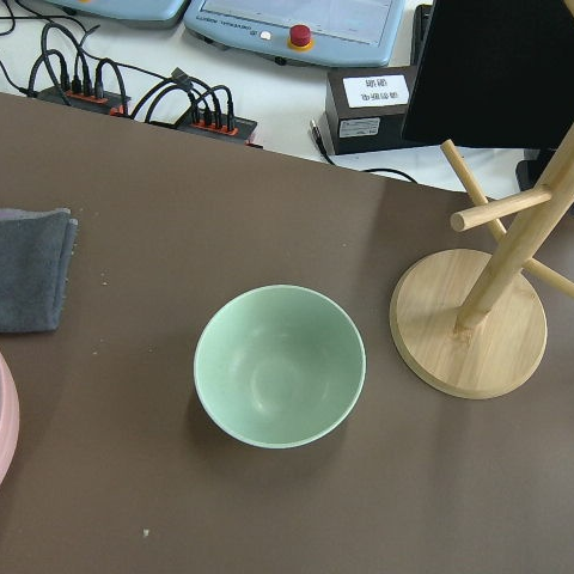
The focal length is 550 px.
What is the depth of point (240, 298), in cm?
45.7
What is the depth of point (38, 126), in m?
0.583
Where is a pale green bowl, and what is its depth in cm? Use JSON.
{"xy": [280, 359], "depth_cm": 48.2}
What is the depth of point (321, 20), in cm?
79.7
